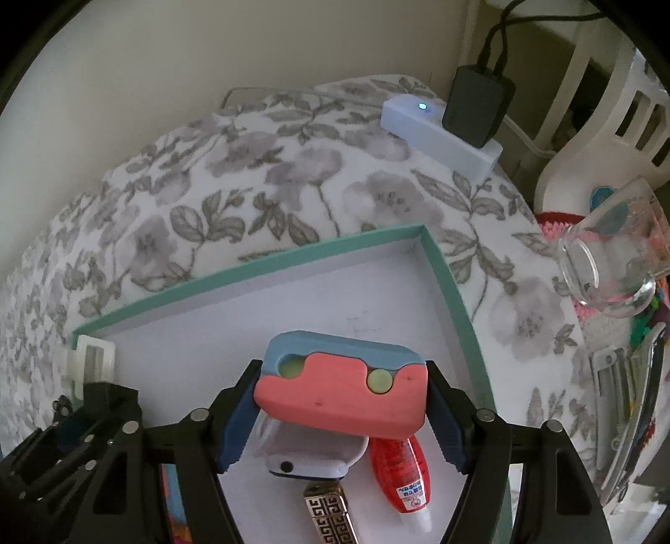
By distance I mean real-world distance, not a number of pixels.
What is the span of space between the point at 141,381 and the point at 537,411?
0.944 feet

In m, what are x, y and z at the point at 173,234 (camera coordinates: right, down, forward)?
(-0.143, -0.052, 0.186)

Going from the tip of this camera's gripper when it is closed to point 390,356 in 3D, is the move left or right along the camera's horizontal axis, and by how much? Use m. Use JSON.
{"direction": "right", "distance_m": 0.020}

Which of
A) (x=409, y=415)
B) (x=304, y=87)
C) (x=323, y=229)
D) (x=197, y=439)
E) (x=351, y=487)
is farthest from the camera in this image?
(x=304, y=87)

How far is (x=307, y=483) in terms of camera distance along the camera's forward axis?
0.398 ft

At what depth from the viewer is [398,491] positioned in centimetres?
10.2

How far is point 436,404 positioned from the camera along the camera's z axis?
89 millimetres

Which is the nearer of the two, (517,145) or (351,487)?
(351,487)

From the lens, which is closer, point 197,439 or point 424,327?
point 197,439

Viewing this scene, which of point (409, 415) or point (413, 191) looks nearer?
point (409, 415)

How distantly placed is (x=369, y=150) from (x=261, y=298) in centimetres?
15.9

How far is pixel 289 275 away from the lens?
0.513 ft

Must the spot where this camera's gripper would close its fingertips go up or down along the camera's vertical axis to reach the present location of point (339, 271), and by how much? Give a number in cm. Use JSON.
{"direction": "up", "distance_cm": 5.1}

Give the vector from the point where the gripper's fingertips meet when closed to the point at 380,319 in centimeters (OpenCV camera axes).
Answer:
(2.3, -2.1, 2.4)

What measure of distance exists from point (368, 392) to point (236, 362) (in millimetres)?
92

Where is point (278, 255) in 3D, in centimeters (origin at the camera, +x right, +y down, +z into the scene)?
(-3.4, -2.2, 13.9)

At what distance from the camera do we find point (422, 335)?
5.86 inches

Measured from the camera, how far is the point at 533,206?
0.700 feet

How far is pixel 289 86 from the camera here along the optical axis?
0.920 feet

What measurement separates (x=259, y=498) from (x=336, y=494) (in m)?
0.055

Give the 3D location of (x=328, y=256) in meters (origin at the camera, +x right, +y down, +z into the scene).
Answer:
(-0.006, -0.022, 0.151)

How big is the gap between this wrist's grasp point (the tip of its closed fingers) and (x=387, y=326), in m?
0.040

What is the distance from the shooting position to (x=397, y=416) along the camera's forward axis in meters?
0.088

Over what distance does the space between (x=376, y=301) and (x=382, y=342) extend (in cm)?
2.5

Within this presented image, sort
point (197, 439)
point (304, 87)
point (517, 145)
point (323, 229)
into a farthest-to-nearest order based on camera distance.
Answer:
point (304, 87)
point (517, 145)
point (323, 229)
point (197, 439)

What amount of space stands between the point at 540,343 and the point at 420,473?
4.87 inches

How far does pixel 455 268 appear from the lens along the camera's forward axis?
16.5 cm
